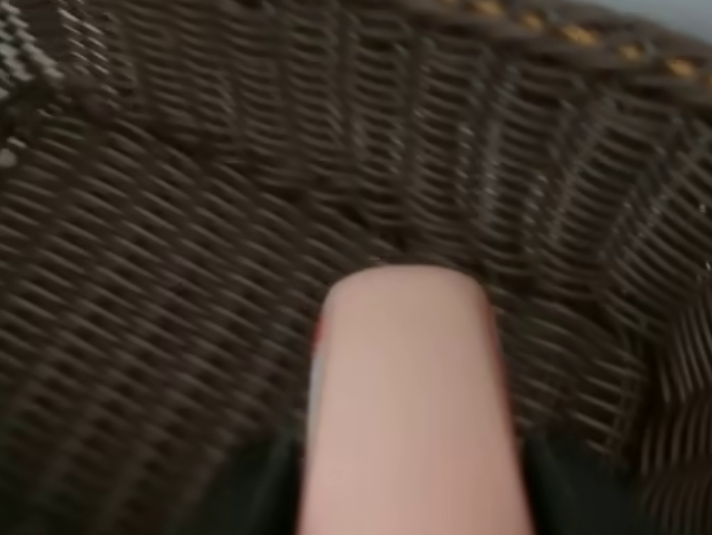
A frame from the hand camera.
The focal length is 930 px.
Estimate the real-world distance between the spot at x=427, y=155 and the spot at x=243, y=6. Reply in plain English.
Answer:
From the spot at x=427, y=155 to the spot at x=243, y=6 it is 7.6 cm.
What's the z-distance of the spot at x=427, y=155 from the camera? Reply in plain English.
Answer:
The camera's distance to the spot at x=427, y=155 comes out to 30.2 cm.
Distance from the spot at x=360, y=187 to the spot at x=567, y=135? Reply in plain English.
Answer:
The estimated distance from the spot at x=360, y=187 to the spot at x=567, y=135 is 9.0 cm.
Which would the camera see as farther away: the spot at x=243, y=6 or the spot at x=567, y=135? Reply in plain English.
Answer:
When the spot at x=243, y=6 and the spot at x=567, y=135 are compared by camera distance, the farther is the spot at x=243, y=6.
